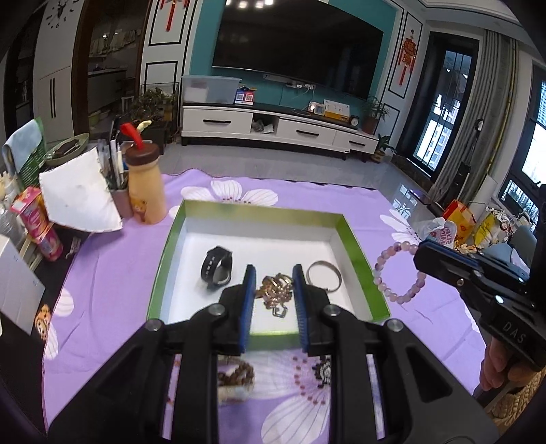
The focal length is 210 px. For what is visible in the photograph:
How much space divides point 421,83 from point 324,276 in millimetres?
3076

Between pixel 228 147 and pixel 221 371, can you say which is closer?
pixel 221 371

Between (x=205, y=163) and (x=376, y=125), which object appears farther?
(x=376, y=125)

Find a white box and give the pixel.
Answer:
(16, 287)

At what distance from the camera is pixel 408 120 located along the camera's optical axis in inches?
88.35

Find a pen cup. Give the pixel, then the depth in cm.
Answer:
(117, 197), 31.1 cm

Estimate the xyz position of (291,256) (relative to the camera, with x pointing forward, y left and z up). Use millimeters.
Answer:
(359, -32, -69)

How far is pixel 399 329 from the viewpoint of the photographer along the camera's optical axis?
0.201 ft

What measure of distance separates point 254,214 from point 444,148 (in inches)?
105.70

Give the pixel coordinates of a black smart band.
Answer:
(216, 268)

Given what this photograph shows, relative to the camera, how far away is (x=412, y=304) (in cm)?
31.1

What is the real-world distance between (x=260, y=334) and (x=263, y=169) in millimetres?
1519

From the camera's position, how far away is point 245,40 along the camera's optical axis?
1.38m

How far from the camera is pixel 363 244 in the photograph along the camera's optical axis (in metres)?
0.43

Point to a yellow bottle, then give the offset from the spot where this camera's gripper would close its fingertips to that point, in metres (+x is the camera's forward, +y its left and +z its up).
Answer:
[145,184], offset (0.173, 0.215, 0.090)

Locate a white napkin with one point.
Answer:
(76, 201)

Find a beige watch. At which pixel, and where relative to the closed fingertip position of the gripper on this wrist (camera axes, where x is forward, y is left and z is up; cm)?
(235, 393), offset (1.8, 3.6, -13.8)

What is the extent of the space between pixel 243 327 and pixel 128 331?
0.773ft

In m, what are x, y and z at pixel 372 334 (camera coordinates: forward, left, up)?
(0.067, -0.040, -0.047)

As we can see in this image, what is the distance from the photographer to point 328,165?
1.94 metres

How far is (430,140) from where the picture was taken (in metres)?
2.21

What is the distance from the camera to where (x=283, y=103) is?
193.0 centimetres

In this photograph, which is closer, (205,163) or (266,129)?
(205,163)
